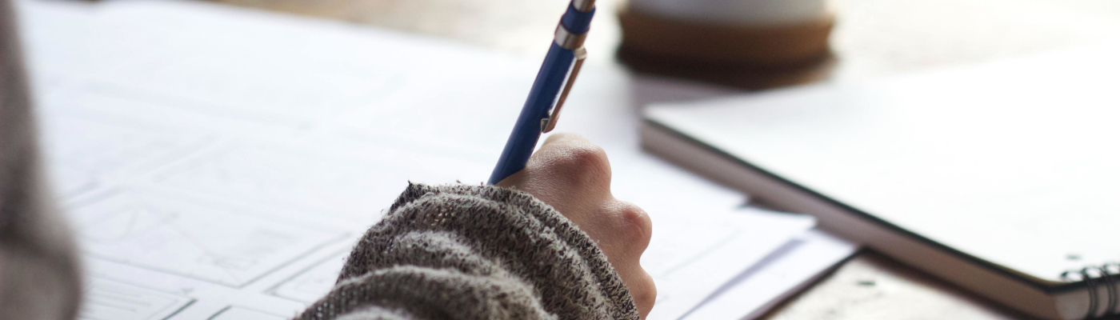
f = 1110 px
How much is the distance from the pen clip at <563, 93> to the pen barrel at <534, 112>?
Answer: 1.3 centimetres
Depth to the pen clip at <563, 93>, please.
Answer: 41.2 centimetres
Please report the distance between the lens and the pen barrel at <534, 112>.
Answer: 41.0 centimetres
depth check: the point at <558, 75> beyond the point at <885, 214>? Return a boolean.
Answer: false
